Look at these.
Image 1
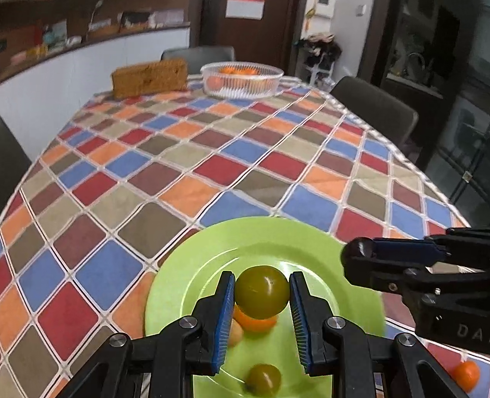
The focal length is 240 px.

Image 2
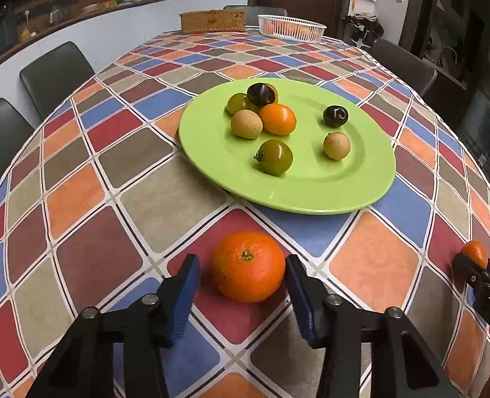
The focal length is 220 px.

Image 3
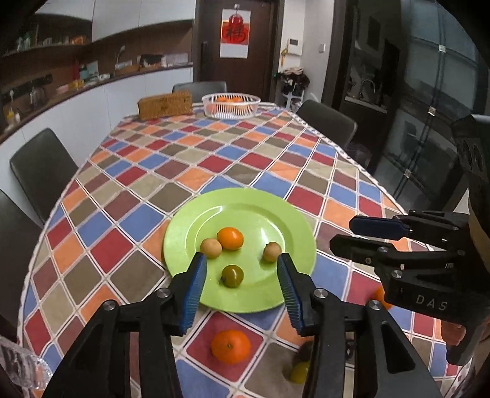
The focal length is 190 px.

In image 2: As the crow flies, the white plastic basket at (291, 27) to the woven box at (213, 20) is 0.305 meters.
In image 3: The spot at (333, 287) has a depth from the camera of 0.229 meters.
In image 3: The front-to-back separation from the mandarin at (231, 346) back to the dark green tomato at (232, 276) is 0.067 meters.
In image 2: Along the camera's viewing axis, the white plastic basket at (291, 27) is 0.539 meters out.
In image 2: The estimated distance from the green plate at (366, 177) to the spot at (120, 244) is 0.204 meters.
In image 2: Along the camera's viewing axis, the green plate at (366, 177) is 0.164 meters out.
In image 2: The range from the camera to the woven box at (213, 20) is 0.610 meters.
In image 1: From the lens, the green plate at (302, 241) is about 0.254 meters away.
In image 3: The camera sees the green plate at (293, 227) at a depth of 0.294 meters.
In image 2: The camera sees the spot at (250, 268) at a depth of 0.100 meters.
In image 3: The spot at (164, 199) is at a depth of 0.346 meters.
